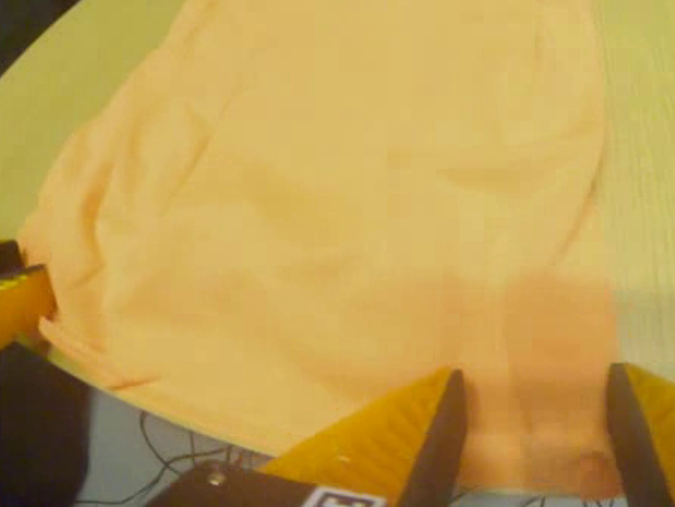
Out of the spot at pixel [467, 124] and the spot at pixel [430, 447], closest to the camera is the spot at pixel [430, 447].
The camera is separated from the spot at pixel [455, 46] by 9 in.
The spot at pixel [171, 46] is at a depth of 12 in.
The spot at pixel [609, 377] appears at a camera distance of 5 in.
Looking at the spot at pixel [297, 314] and the spot at pixel [561, 59], the one further back is the spot at pixel [561, 59].
